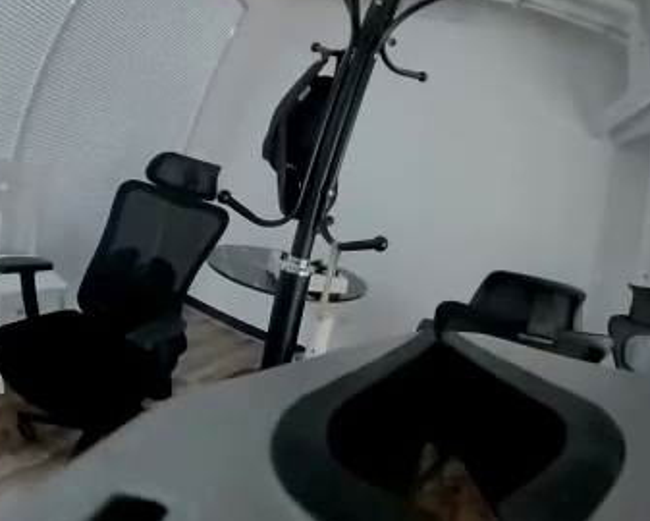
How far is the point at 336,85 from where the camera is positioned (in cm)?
41.8

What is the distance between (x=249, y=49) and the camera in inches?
81.54

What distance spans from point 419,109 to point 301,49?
42.41 inches

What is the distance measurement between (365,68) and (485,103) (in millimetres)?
1604

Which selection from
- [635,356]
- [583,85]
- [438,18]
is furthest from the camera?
[438,18]

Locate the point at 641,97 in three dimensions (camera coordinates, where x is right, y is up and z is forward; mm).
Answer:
(1502, 748, 701)

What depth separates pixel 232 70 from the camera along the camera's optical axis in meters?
2.060

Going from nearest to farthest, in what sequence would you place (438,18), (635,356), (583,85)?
(635,356) → (583,85) → (438,18)

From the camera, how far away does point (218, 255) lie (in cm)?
143.4

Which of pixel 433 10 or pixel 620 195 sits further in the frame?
pixel 433 10

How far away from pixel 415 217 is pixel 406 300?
1.737ft

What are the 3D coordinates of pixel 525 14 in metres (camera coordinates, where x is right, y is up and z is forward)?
(1.340, 1.788, 1.270)

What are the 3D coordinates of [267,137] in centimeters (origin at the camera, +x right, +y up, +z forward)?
(-10.4, 19.5, 47.2)

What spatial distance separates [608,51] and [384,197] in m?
2.049

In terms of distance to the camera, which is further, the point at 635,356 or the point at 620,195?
the point at 620,195

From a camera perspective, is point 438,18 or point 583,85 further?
point 438,18

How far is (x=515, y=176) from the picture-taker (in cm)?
146.1

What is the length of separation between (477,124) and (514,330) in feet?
4.822

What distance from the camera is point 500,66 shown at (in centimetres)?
141.5

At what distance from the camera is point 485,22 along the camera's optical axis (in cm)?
141.5

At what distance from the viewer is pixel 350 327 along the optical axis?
1.991 m

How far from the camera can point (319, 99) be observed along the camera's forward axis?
0.488 meters

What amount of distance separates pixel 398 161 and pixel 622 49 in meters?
1.982
